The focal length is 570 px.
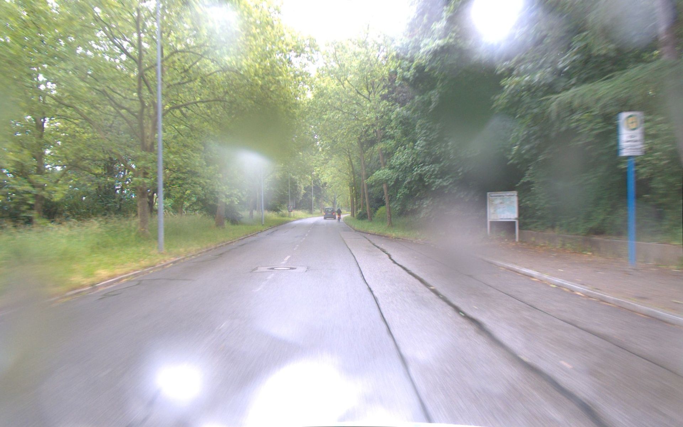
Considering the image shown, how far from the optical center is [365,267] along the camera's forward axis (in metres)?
15.8

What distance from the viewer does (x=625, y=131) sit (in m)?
12.5

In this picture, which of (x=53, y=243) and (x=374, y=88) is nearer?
(x=53, y=243)

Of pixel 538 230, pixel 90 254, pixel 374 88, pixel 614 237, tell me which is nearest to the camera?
pixel 614 237

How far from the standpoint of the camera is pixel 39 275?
38.2ft

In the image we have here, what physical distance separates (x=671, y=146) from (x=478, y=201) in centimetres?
1228

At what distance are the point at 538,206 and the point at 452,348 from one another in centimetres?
1589

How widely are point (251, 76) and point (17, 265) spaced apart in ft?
34.1

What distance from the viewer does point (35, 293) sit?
32.7 feet

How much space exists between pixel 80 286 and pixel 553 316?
9010 millimetres

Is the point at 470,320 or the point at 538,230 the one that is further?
the point at 538,230

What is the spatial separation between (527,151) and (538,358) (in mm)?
12400

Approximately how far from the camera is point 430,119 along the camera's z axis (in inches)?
1111

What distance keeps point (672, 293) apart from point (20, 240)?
15.2m

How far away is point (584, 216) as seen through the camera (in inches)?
665

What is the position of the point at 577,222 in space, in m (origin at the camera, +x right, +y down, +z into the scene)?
(7.11, 0.37, 17.69)

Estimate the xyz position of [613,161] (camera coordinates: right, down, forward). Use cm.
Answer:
(739, -128, 1596)

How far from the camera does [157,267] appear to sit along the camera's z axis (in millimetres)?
16253

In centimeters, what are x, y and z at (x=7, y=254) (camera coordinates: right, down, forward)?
(-838, 104, 1417)

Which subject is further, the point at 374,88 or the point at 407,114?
the point at 374,88

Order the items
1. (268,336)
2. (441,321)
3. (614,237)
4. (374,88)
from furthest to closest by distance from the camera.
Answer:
(374,88) > (614,237) > (441,321) > (268,336)

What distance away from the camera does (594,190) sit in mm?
16062

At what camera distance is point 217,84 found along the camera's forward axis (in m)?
32.1
